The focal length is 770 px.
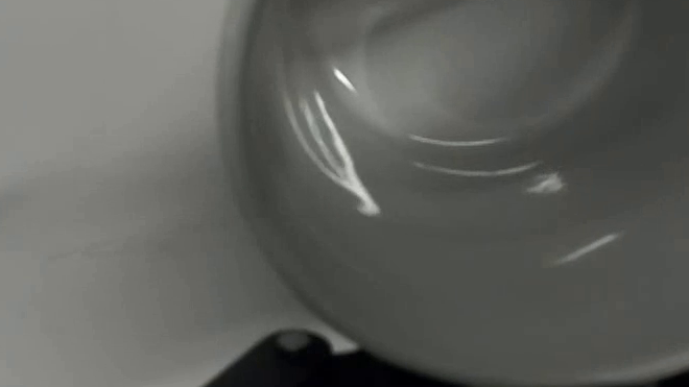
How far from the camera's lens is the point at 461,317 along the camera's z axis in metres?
0.127

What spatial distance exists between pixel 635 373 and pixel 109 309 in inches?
5.97

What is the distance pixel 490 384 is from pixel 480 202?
0.226ft

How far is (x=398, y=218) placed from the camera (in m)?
0.171

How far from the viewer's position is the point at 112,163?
203 millimetres

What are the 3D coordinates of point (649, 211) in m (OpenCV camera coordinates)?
(0.055, 0.003, 0.142)

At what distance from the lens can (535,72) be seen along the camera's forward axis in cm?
18.7

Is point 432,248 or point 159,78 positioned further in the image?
point 159,78

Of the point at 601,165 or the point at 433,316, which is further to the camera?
the point at 601,165

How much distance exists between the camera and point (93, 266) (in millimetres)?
212

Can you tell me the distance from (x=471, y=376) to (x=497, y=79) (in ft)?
0.318

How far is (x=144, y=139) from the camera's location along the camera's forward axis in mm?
201

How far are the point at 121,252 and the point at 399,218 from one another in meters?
0.085

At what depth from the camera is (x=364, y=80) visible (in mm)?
190

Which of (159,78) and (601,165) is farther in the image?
(159,78)

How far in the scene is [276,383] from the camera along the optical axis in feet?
0.364

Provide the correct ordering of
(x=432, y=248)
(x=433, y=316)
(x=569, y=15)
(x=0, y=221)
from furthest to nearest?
(x=0, y=221) > (x=569, y=15) > (x=432, y=248) > (x=433, y=316)

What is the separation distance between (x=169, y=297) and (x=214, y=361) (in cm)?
2.4

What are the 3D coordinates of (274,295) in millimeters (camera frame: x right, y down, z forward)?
(-20, 29, 217)

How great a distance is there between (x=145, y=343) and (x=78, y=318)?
0.020 m

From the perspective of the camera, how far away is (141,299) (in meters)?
0.216

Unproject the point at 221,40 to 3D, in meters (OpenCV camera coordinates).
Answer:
(-0.031, -0.039, 0.194)

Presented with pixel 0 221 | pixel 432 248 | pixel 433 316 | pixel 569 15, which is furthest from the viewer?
pixel 0 221
